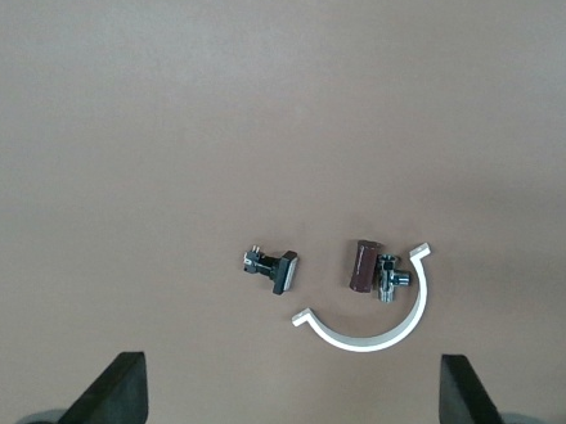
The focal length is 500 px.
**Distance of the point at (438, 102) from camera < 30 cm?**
Nope.

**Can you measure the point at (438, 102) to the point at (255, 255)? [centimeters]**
29.6

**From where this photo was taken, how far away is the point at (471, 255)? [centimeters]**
61.6

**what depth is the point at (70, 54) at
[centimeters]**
63.3

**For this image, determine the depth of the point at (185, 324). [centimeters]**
68.9

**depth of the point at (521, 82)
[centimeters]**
56.5

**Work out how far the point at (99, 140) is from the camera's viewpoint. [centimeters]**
65.2

